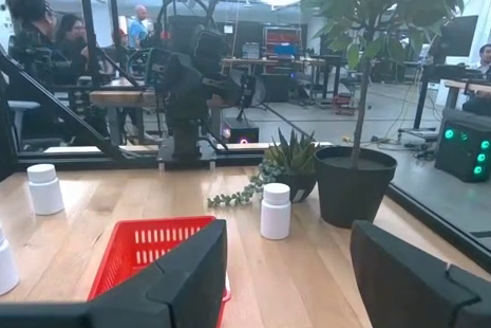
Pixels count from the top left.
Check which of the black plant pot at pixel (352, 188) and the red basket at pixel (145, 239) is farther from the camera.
black plant pot
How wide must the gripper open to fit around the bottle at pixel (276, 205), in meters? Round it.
0.04
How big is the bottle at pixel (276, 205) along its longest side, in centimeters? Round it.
8
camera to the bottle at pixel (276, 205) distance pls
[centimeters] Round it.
46
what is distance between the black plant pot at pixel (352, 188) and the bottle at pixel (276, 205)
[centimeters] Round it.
11
